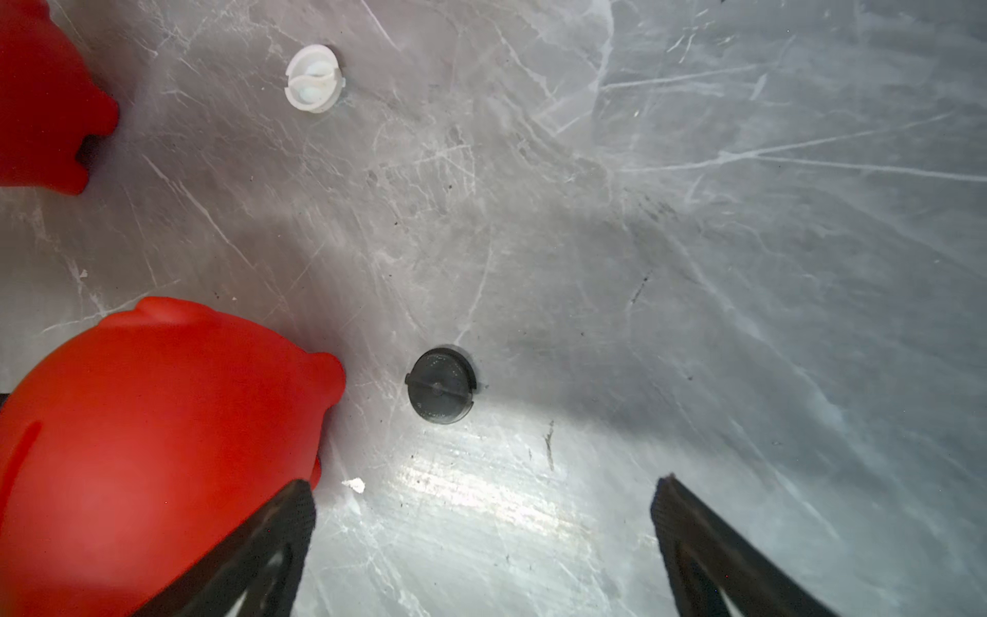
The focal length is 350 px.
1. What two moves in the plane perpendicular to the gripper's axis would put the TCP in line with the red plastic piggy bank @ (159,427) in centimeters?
11.0 to the left, 0.0 up
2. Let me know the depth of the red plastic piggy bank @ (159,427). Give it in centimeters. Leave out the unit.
11.7
